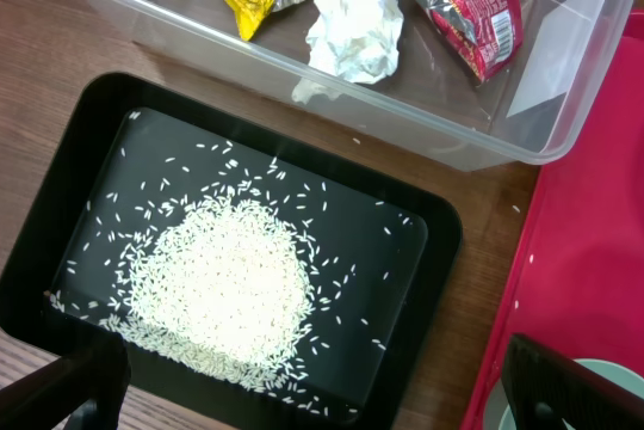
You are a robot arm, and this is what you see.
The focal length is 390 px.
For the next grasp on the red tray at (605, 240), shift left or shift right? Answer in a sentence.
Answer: Relative to the gripper, the red tray at (605, 240) is on the right.
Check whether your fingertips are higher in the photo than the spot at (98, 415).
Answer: Yes.
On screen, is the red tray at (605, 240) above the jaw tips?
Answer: Yes.
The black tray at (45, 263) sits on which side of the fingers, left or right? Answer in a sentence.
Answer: Relative to the gripper, the black tray at (45, 263) is on the left.
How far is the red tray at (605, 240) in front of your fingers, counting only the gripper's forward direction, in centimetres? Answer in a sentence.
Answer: In the gripper's forward direction, the gap from the tips to the red tray at (605, 240) measures 18.6 cm.
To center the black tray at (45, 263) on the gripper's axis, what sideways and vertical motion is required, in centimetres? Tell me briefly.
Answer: Move 19.1 cm left and 7.6 cm down.
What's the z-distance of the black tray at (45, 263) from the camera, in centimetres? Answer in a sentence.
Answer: Along the camera's viewing axis, the black tray at (45, 263) is 26.9 cm out.
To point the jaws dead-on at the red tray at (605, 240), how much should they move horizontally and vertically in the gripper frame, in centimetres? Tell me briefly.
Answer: You'd move 22.0 cm right and 7.4 cm down.
